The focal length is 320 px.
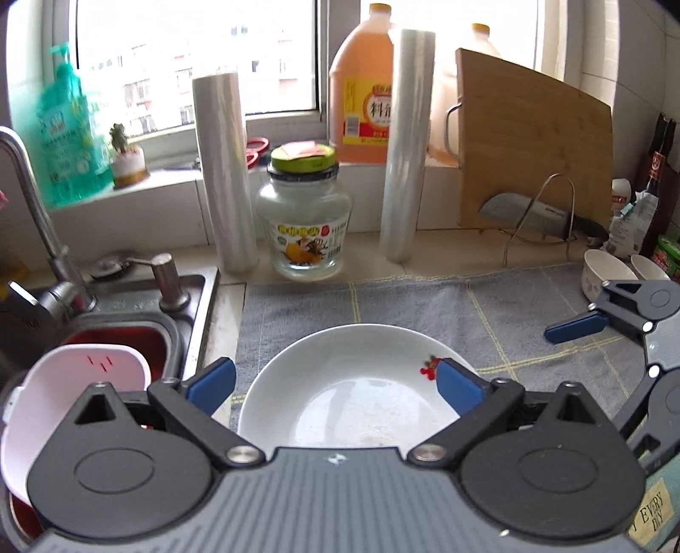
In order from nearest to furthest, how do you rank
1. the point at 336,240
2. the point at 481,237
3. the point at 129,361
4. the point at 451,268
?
the point at 129,361 < the point at 336,240 < the point at 451,268 < the point at 481,237

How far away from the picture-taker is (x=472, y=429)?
67 mm

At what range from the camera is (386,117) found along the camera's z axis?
38.8cm

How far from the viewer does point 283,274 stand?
39.9 centimetres

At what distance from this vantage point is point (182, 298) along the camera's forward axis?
1.179ft

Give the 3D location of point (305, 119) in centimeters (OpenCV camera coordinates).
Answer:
(-5.1, -27.8, 48.0)

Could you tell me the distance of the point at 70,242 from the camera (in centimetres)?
40.4

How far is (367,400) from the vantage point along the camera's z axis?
0.803 feet

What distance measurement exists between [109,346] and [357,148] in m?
0.406

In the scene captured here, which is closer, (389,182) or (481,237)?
(389,182)

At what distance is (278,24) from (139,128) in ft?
1.029

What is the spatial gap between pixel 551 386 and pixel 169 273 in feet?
1.449

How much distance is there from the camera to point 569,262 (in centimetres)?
44.1

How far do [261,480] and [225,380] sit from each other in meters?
0.080

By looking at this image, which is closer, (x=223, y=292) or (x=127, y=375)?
(x=127, y=375)

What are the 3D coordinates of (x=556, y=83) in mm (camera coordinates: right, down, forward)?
(353, -323, 335)

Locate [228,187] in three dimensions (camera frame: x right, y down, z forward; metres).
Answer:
(-0.125, -0.114, 0.344)

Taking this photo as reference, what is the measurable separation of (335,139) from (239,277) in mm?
236

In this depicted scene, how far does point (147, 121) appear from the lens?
0.451m

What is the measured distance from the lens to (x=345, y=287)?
0.378 metres

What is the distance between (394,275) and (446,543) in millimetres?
380

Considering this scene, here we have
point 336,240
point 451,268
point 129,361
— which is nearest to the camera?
point 129,361

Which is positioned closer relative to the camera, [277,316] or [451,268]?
[277,316]
